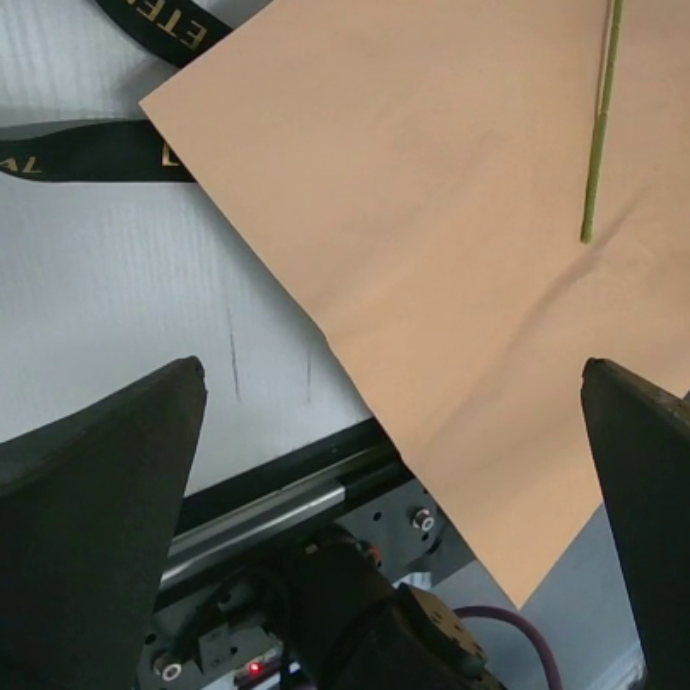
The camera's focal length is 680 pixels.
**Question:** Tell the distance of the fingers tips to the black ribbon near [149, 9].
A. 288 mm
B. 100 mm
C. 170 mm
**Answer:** C.

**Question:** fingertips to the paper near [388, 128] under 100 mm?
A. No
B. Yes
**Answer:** A.

